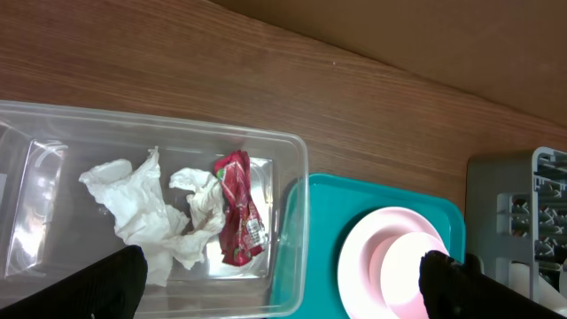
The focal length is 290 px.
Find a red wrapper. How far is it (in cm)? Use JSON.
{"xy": [243, 234], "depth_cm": 34.4}
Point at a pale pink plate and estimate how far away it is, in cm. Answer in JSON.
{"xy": [391, 221], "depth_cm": 42.9}
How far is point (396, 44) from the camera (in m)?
0.438
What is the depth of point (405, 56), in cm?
46.3
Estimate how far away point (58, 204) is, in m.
0.330
